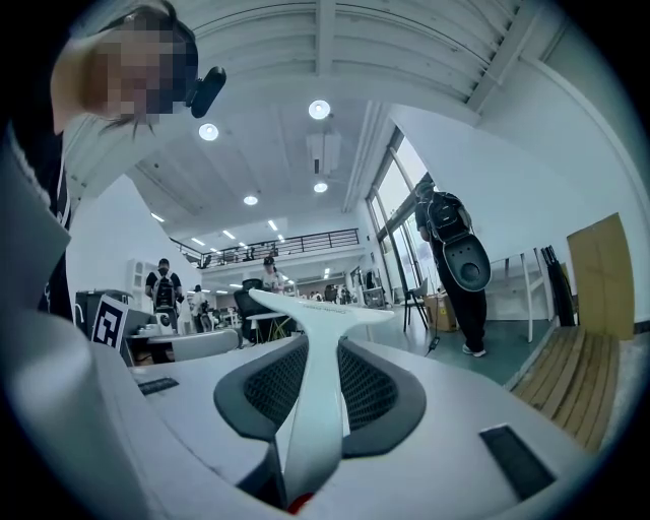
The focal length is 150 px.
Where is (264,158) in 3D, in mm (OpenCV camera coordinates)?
(-2074, -3389, 4469)

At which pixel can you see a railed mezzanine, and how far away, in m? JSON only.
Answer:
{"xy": [279, 242], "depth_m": 6.783}

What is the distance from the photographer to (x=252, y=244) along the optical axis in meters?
7.165

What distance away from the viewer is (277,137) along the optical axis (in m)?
3.858

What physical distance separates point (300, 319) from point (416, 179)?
4037 mm

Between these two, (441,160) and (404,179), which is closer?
(441,160)

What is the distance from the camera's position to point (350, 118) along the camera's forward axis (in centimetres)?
339.3

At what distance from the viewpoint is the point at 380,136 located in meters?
3.376

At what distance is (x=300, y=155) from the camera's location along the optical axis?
460.8 cm

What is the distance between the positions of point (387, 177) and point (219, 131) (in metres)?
5.255

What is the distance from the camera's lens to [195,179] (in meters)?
4.336

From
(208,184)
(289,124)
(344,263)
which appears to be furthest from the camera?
(344,263)

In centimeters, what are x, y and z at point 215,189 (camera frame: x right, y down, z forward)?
(-444.1, -279.7, 510.6)

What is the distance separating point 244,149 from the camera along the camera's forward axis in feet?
12.980

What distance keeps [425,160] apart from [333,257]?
4.865 metres

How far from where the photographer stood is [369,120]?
10.005 feet

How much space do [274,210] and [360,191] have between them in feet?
12.722

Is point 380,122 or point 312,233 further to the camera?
point 312,233
